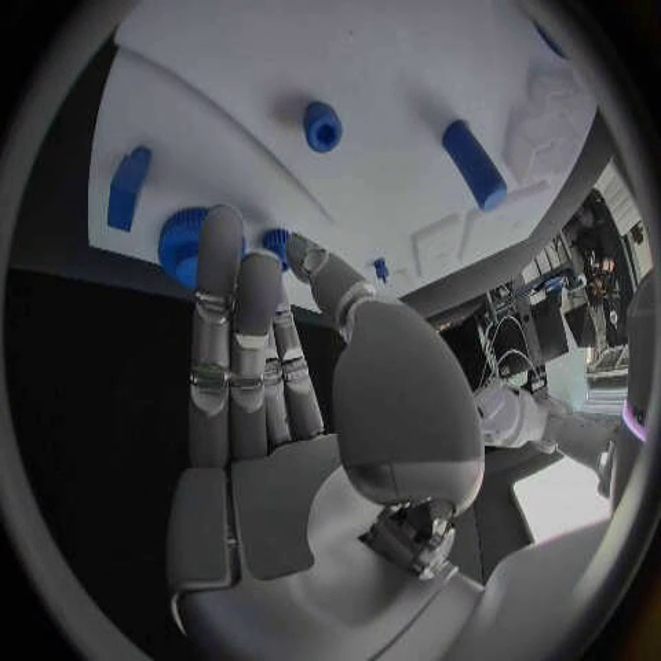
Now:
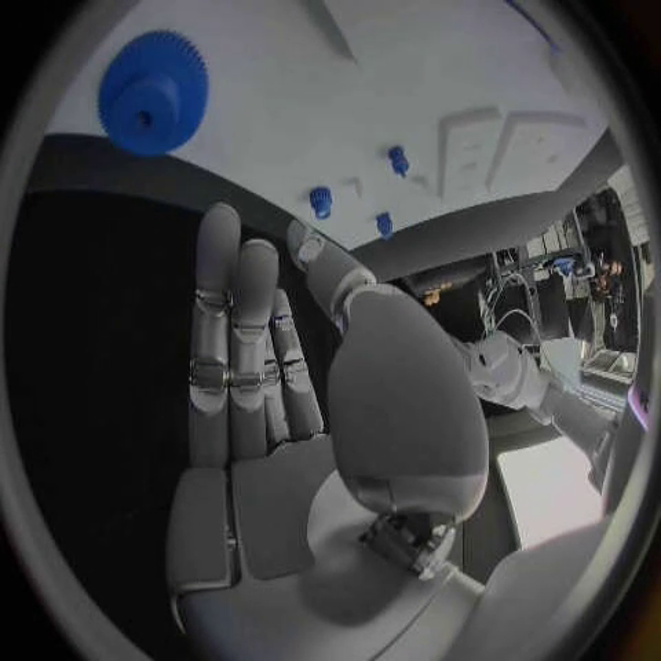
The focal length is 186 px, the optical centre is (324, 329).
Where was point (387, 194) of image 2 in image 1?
[375, 285]
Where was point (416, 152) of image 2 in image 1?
[395, 254]
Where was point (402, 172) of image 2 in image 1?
[384, 277]
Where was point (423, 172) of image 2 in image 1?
[403, 267]
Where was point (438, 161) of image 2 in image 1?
[414, 258]
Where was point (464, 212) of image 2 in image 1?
[446, 277]
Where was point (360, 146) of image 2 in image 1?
[350, 264]
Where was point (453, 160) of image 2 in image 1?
[426, 256]
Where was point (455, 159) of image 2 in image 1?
[427, 255]
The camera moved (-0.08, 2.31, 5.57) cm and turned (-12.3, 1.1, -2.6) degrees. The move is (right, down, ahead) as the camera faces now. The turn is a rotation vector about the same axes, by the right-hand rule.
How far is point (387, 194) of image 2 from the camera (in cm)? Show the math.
Same point in image 1: (375, 285)
Lens distortion: too large to triangulate
Estimated depth ~ 18.3 cm
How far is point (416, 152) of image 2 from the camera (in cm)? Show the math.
Same point in image 1: (395, 254)
Lens distortion: too large to triangulate
Estimated depth ~ 12.2 cm
